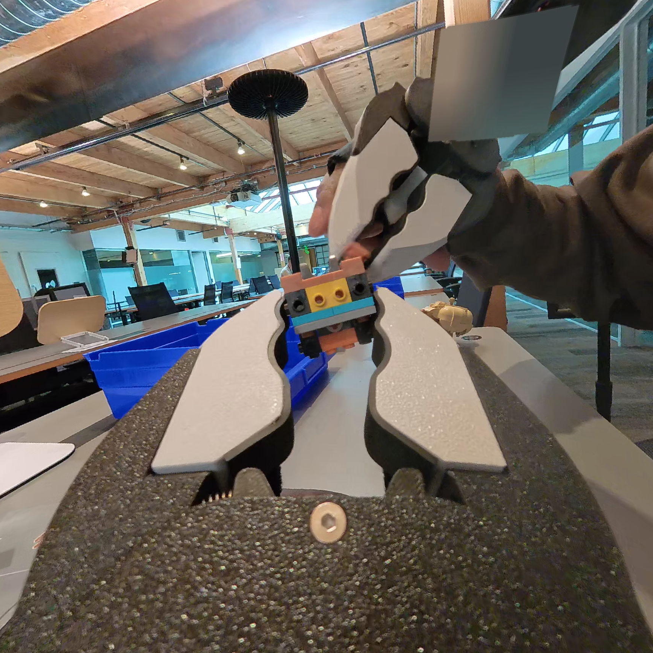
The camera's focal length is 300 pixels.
<question>What distance separates the lego model at x=328, y=307 from pixel x=508, y=216?
A: 0.25 meters B: 0.17 meters</question>
<answer>A: 0.25 meters</answer>
<question>Is the lego model at x=328, y=307 more than 0.2 meters from where the picture was taken?
A: No B: Yes</question>
<answer>A: No</answer>
<question>Report the depth value at pixel x=647, y=532.
A: 0.09 meters B: 0.03 meters C: 0.05 meters D: 0.17 meters</question>
<answer>D: 0.17 meters</answer>
<question>I want to know how far pixel x=89, y=66 is from the camera.
A: 2.30 meters B: 3.52 meters</question>
<answer>A: 2.30 meters</answer>
<question>How far is pixel x=145, y=305 from where the picture was taken?
A: 2.95 meters B: 1.76 meters</question>
<answer>A: 2.95 meters</answer>
<question>At what distance from the camera does pixel x=606, y=427 appear?
A: 0.16 meters B: 0.27 meters</question>
<answer>B: 0.27 meters</answer>
<question>Between pixel x=145, y=305 and pixel x=219, y=313, how far is it?
A: 0.38 meters B: 1.66 meters C: 0.18 meters D: 0.79 meters</question>
<answer>D: 0.79 meters</answer>
<question>If you measured from the camera, would pixel x=546, y=317 or pixel x=508, y=216 be closer?
A: pixel x=508, y=216 B: pixel x=546, y=317</question>
<answer>A: pixel x=508, y=216</answer>
